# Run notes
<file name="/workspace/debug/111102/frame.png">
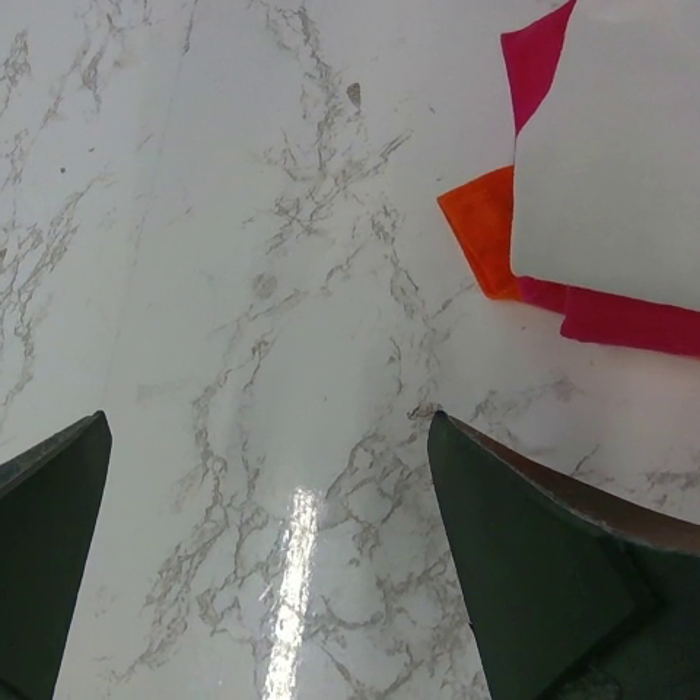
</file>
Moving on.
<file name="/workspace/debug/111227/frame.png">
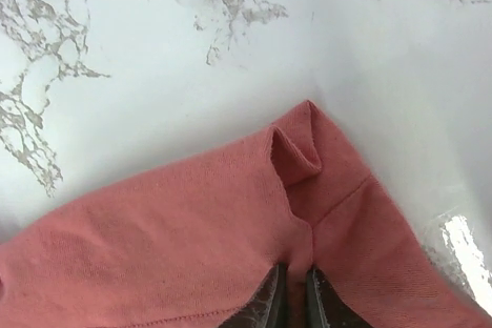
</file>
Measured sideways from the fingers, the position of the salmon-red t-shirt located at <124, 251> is 2.4 in to the left.
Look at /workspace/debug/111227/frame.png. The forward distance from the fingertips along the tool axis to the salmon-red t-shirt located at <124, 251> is 0.3 in.
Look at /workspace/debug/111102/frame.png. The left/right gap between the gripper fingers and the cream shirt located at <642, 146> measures 3.6 in to the right.
